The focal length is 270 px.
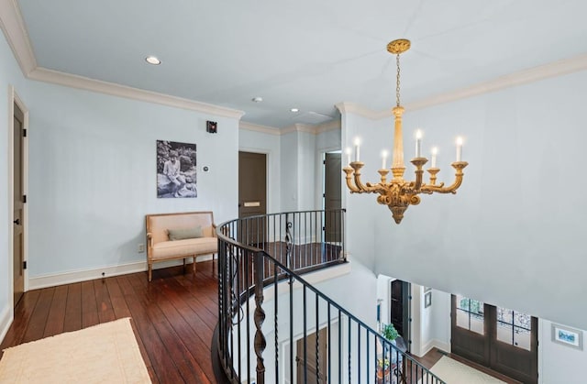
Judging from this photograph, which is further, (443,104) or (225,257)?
(443,104)

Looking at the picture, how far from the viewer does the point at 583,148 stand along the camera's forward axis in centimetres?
314

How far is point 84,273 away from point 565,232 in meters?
6.16

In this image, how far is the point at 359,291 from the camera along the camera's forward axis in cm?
503

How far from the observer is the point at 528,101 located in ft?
11.5

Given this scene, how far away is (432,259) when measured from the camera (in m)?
4.44

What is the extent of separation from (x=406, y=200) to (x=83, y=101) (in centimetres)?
430

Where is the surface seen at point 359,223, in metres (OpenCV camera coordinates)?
(1.22, 0.57, 4.97)

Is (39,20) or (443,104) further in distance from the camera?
(443,104)

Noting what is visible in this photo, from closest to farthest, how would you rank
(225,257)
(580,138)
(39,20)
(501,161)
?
(225,257), (39,20), (580,138), (501,161)

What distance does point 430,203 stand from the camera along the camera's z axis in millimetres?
4484

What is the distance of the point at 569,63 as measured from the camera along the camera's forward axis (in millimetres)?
3164

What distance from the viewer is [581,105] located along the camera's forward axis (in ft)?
10.3

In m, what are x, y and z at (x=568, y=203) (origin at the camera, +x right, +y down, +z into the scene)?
(3.29, 0.14, 3.25)

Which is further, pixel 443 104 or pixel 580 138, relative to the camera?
pixel 443 104

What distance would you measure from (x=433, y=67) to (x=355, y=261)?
10.7 ft

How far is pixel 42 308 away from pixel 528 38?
225 inches

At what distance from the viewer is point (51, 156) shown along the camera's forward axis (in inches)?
137

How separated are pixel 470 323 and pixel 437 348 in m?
1.21

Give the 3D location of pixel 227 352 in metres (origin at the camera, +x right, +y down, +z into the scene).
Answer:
(-0.46, 1.13, 1.92)

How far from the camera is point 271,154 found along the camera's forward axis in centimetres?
646

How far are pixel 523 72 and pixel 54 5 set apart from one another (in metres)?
5.05

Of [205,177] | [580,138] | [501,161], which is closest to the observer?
[580,138]
